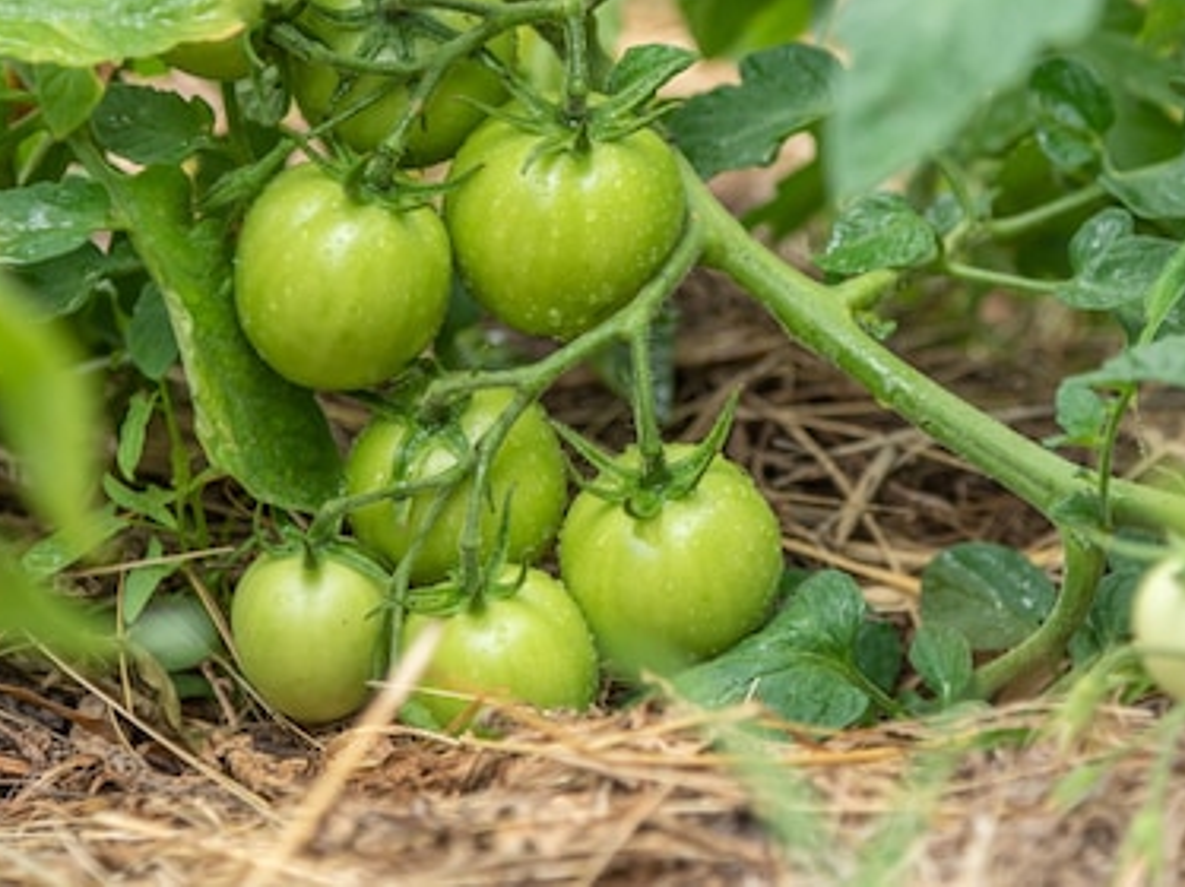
the cluster of small tomatoes @ [397, 289]–the unripe tomato @ [562, 223] distance:
4.1 centimetres
the unripe tomato @ [562, 223] camera depth:
79.0 centimetres
the unripe tomato @ [562, 223] - width:
5.5 centimetres
